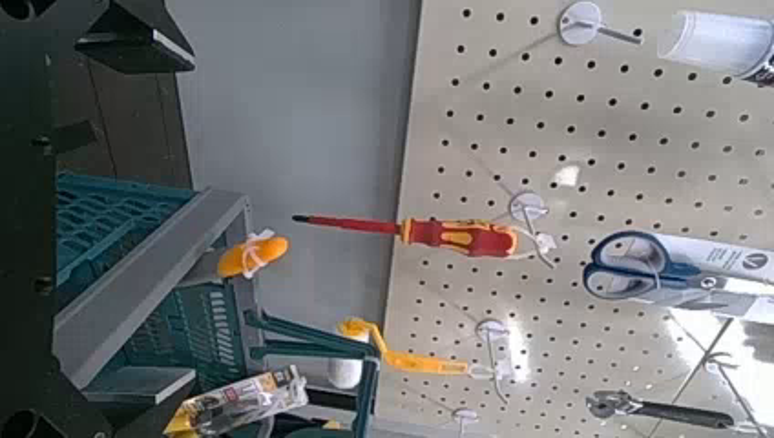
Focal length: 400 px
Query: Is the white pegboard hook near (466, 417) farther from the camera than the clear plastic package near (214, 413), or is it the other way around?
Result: the white pegboard hook
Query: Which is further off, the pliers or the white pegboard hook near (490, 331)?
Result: the white pegboard hook
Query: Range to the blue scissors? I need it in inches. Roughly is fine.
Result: 13 inches
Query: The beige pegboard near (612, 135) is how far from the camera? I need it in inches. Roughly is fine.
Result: 15 inches
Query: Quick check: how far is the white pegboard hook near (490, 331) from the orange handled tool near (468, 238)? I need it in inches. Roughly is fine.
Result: 8 inches
